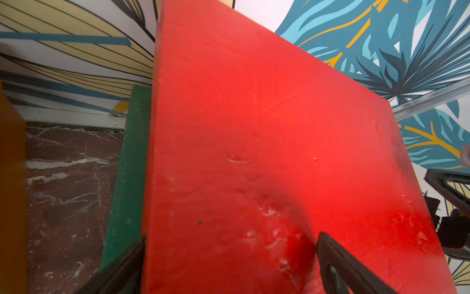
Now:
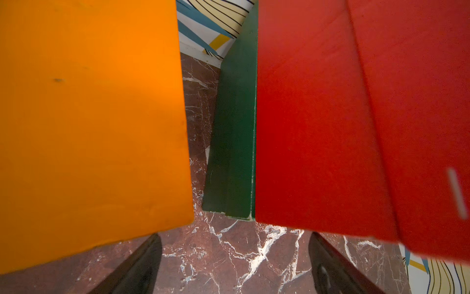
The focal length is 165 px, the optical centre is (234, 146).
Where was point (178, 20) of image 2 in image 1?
[60, 96]
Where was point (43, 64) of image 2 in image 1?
out of view
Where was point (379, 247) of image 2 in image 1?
hidden
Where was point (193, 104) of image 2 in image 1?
[87, 190]
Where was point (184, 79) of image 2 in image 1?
[73, 164]
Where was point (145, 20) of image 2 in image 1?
out of view
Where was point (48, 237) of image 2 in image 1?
out of view
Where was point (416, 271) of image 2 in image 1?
hidden
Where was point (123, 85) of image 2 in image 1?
out of view
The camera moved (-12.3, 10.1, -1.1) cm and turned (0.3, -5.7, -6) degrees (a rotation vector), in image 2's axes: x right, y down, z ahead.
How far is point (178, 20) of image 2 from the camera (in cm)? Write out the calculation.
In image 1: (60, 96)
Lens distortion: small, but non-square pixels can throw off triangulation
Estimated depth ≈ 26.5 cm
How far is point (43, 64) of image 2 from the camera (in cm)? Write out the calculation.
In image 1: out of view, so can't triangulate
Estimated depth ≈ 8.6 cm
